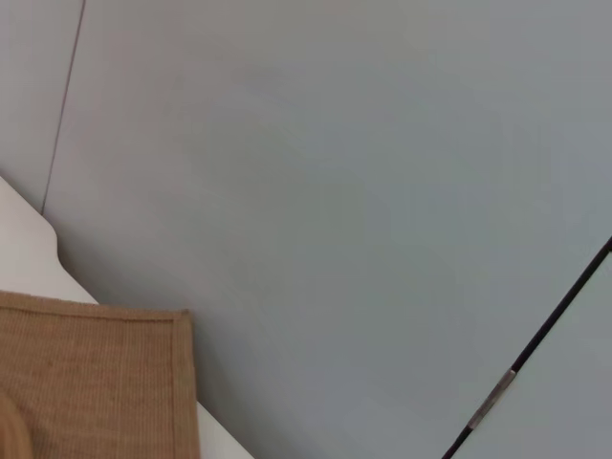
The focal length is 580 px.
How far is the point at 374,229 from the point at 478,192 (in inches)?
2.57

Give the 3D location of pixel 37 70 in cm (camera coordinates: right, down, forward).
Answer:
(-23.7, -13.9, 50.5)

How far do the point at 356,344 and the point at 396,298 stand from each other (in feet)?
0.146

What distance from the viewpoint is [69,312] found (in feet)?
1.439

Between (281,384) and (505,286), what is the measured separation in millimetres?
178

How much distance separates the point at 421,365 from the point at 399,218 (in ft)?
0.283

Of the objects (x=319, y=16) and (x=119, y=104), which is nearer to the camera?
(x=319, y=16)

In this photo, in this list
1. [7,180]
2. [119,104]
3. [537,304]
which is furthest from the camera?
[7,180]

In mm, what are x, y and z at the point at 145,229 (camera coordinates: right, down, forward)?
(-133, -1, 463)

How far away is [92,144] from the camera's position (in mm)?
484

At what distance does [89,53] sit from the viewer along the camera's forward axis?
0.460 meters

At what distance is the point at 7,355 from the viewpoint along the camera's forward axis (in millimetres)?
398

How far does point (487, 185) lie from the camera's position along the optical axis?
0.292 m

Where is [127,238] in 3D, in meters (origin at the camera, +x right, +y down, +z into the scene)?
(-0.153, 0.006, 0.480)

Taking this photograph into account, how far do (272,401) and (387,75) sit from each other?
23.8cm

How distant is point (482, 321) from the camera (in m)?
0.307

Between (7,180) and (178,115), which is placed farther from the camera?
(7,180)

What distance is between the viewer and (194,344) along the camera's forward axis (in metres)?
0.452

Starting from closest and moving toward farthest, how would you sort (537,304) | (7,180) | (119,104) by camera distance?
(537,304) < (119,104) < (7,180)

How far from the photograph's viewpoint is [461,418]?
0.326 metres

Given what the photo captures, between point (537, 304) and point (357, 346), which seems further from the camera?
point (357, 346)

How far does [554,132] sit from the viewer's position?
0.270 meters

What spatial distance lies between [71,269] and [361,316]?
1.039ft
